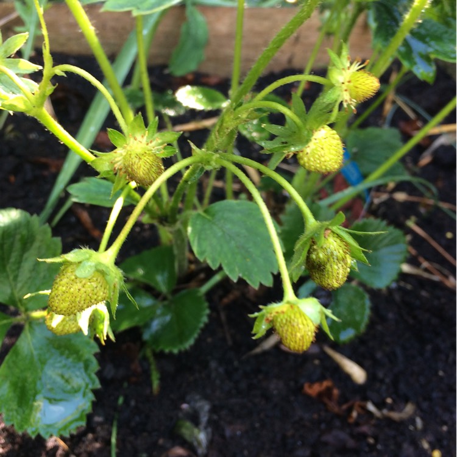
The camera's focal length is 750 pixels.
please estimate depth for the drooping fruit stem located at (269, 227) Approximately 0.237 meters.
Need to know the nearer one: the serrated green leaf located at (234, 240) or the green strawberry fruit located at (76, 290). I'd say the green strawberry fruit.
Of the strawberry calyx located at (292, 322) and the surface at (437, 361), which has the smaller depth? Closer: the strawberry calyx located at (292, 322)
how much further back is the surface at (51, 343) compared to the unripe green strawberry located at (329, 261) The surface at (51, 343) is farther by 0.061 meters.
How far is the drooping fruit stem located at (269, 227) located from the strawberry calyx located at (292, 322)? About 0.030 meters.
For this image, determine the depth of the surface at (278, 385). It's roughly 0.339 meters from the lens.
